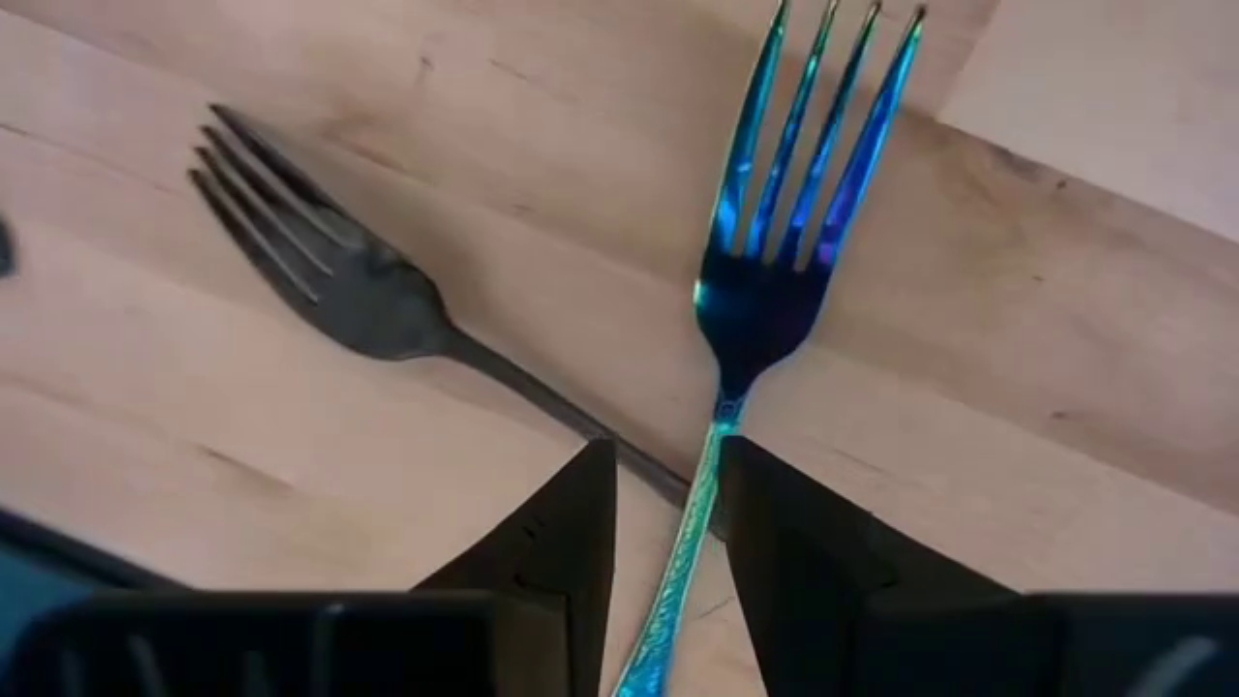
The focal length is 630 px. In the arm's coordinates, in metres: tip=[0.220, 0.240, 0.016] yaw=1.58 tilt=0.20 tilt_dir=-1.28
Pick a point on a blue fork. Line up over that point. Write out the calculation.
Blue fork: pixel (783, 254)
Going straight down, the gripper lands at: (690, 383)
Offset right in the image ≈ 0.016 m
Offset up in the image ≈ 0.030 m
Image right, in the arm's axes = (cos(yaw), sin(yaw)) = (cos(1.58), sin(1.58)) = (-0.009, 1.000)
Image up, in the arm's axes = (-sin(yaw), cos(yaw)) = (-1.000, -0.009)
Move = offset right × image right + offset up × image up = 0.016 × (-0.009, 1.000) + 0.030 × (-1.000, -0.009) = (-0.030, 0.016) m
Goal = tip + move = (0.220, 0.240) + (-0.030, 0.016) = (0.190, 0.256) m
Length of the move = √((-0.030)² + 0.016²) = 0.034 m
Lined up before the move (within 0.02 m)? 0.034 ≥ 0.02, so no
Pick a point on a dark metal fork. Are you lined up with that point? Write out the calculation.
Dark metal fork: pixel (349, 272)
Going straight down, the gripper lands at: (690, 383)
Offset right in the image ≈ -0.071 m
Offset up in the image ≈ 0.024 m
Image right, in the arm's axes = (cos(yaw), sin(yaw)) = (cos(1.58), sin(1.58)) = (-0.009, 1.000)
Image up, in the arm's axes = (-sin(yaw), cos(yaw)) = (-1.000, -0.009)
Move = offset right × image right + offset up × image up = -0.071 × (-0.009, 1.000) + 0.024 × (-1.000, -0.009) = (-0.023, -0.071) m
Goal = tip + move = (0.220, 0.240) + (-0.023, -0.071) = (0.197, 0.169) m
Length of the move = √((-0.023)² + (-0.071)²) = 0.075 m
Lined up (within 0.02 m)? 0.075 ≥ 0.02, so no
